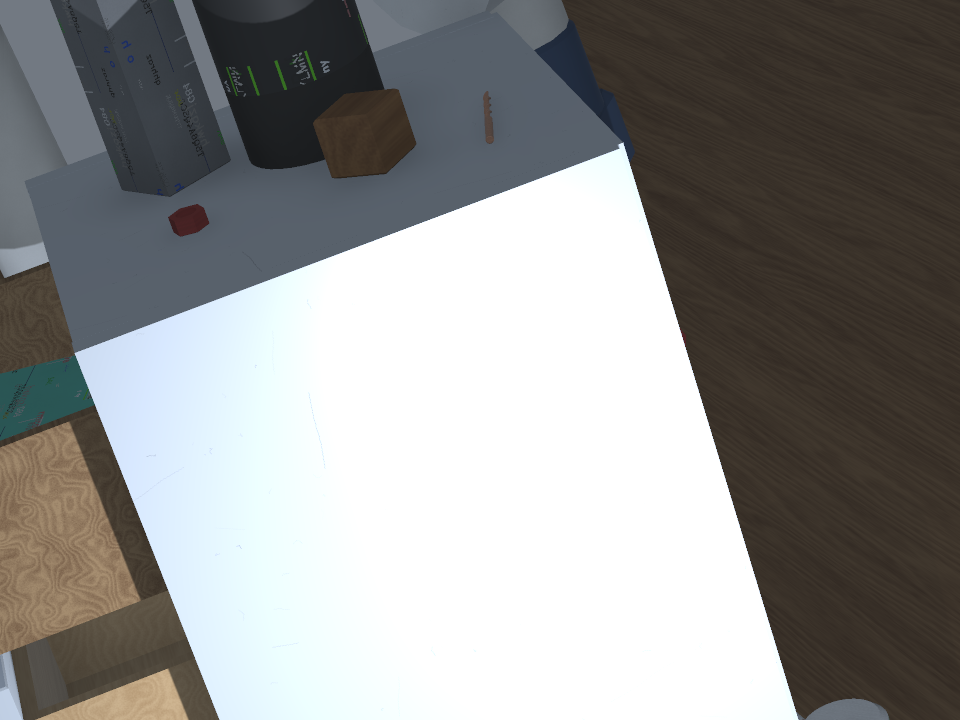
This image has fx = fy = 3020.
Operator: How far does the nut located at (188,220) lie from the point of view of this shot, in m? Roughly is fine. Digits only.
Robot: 1.4
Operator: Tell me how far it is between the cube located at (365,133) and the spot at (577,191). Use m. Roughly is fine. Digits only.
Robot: 0.1
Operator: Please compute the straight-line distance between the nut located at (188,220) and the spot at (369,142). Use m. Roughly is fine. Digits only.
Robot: 0.1
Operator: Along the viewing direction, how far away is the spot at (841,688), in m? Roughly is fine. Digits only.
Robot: 3.6
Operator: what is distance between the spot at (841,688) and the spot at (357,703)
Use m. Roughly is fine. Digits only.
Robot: 2.3
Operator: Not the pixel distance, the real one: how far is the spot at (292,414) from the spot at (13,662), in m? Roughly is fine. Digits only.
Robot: 0.2
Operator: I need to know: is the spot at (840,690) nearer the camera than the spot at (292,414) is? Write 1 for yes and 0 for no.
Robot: 0
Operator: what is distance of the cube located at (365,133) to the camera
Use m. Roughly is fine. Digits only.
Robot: 1.4
